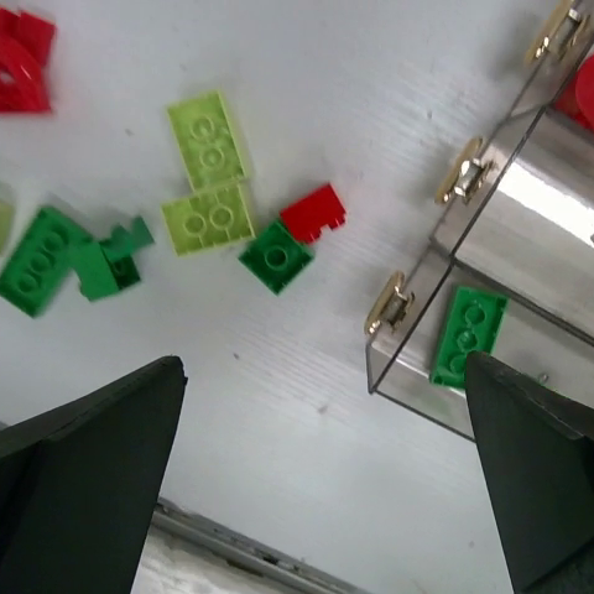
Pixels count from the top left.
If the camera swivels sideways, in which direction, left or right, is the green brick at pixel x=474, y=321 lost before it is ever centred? left
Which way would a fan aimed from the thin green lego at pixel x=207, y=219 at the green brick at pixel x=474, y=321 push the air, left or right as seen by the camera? right
